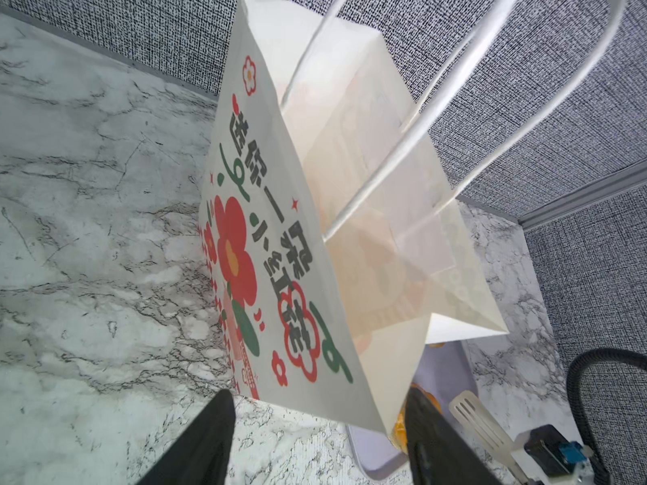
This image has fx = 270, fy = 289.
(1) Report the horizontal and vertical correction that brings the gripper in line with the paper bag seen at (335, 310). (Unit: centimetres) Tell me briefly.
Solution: Move 0.8 centimeters to the right and 1.6 centimeters up.
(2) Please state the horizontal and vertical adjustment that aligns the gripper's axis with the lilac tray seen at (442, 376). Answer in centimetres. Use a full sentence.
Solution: Move the gripper 21.4 centimeters to the right and 30.0 centimeters down.
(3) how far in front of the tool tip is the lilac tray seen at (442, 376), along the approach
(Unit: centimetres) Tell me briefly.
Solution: Looks like 25.7 centimeters.
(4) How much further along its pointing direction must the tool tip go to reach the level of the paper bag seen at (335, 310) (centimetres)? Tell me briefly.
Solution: 2.8 centimeters.
